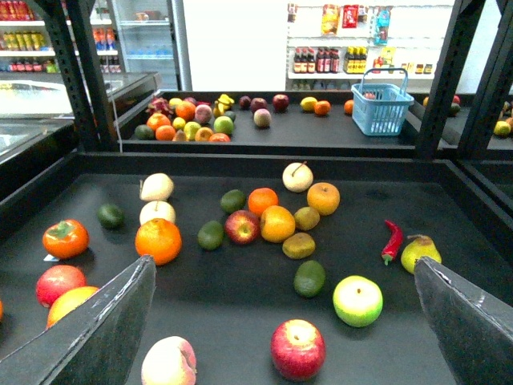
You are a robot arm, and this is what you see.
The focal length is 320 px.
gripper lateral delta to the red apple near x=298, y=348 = Right: 2in.
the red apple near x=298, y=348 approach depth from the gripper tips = 8in.
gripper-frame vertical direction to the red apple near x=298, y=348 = Down.
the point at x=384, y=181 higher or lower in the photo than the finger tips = Higher.
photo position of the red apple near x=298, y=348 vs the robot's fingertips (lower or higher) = Lower.
